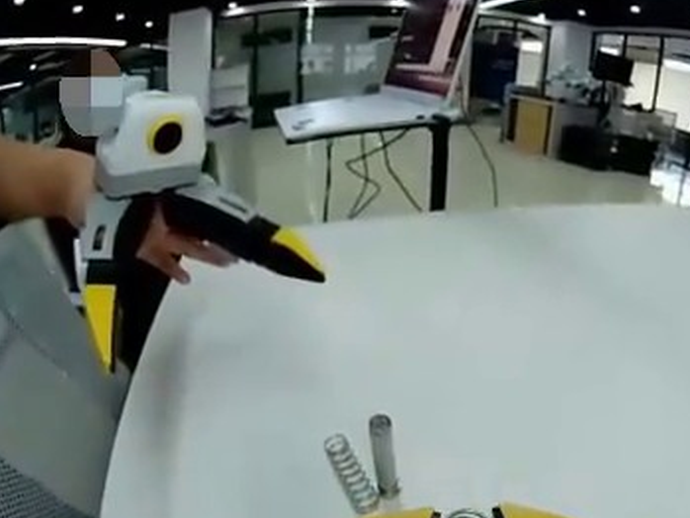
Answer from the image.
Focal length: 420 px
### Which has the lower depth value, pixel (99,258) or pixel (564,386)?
pixel (99,258)

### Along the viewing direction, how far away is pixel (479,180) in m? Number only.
3.8

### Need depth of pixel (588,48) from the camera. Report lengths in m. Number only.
5.1

